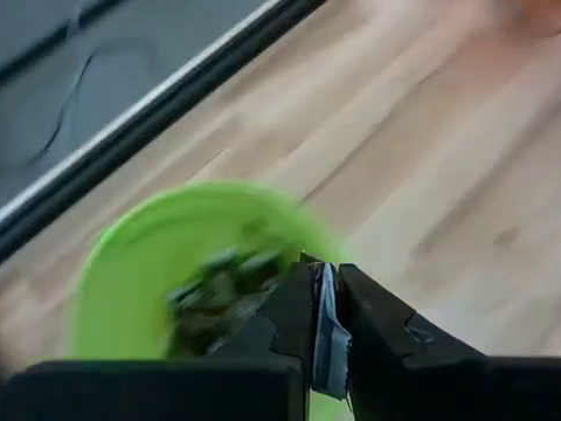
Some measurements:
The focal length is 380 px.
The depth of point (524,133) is 13 in.
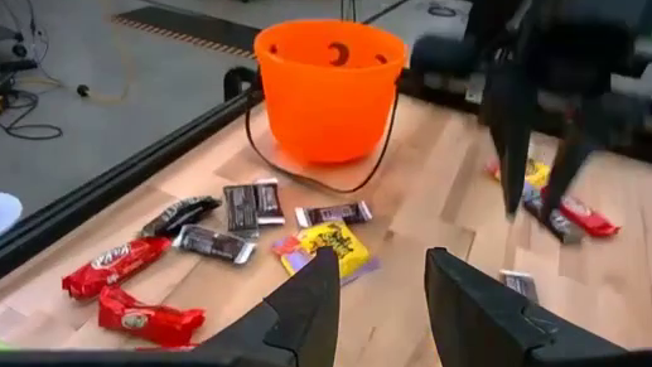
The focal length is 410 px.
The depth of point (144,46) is 121 in.
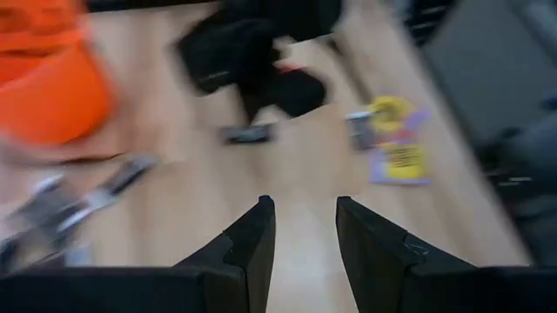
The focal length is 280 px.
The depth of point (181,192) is 15 in.
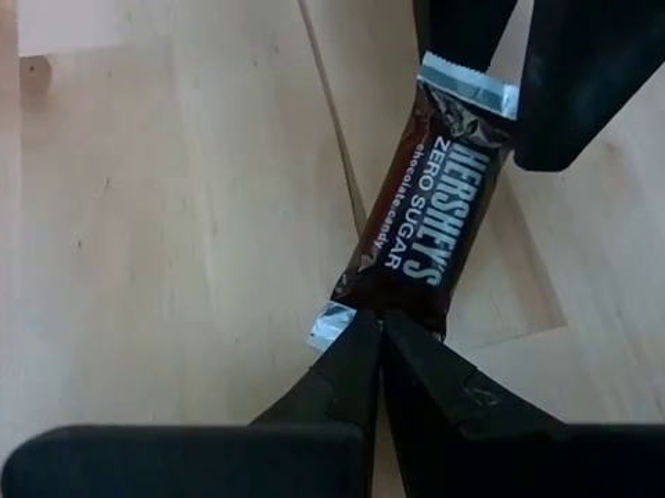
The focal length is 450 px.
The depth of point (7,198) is 4 in.
